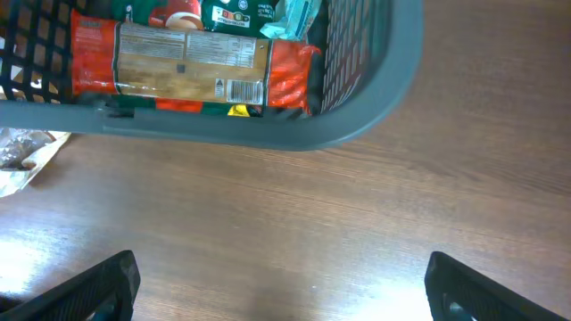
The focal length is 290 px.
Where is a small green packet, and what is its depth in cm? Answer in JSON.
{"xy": [235, 17], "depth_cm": 35.8}
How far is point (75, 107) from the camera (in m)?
0.172
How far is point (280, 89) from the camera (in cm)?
34.8
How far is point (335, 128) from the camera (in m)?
0.156
